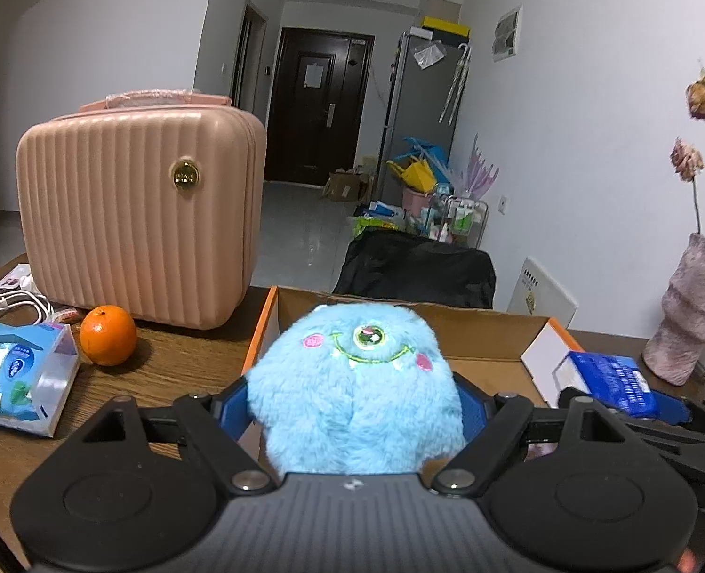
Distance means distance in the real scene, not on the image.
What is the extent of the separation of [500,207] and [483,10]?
68.42 inches

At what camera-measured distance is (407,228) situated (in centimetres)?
250.3

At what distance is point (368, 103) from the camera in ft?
13.092

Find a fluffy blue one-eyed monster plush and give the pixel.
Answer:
(356, 391)

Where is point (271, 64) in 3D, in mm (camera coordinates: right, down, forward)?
(-1000, -2724, 3630)

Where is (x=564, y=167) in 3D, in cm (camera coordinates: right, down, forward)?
(80.4, -45.6, 111.0)

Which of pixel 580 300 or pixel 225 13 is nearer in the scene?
pixel 580 300

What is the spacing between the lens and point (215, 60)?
7.192ft

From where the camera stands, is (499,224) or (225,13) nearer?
(499,224)

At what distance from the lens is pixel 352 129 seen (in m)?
4.162

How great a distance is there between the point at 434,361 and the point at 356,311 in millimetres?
38

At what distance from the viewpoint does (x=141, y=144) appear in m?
0.255

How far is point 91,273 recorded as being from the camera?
0.310 metres

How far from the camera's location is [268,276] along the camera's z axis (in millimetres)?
2227

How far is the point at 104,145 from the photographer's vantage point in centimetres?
25.0

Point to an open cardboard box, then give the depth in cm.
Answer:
(489,324), 37.4 cm

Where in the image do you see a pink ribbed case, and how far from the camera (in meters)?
[140, 211], 0.284 meters

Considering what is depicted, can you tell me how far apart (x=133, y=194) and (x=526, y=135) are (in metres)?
1.651

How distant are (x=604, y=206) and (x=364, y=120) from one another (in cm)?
377.1

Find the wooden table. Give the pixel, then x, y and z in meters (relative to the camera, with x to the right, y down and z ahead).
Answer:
(178,352), at (-0.180, 0.068, 0.327)

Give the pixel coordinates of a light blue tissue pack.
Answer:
[17,376]
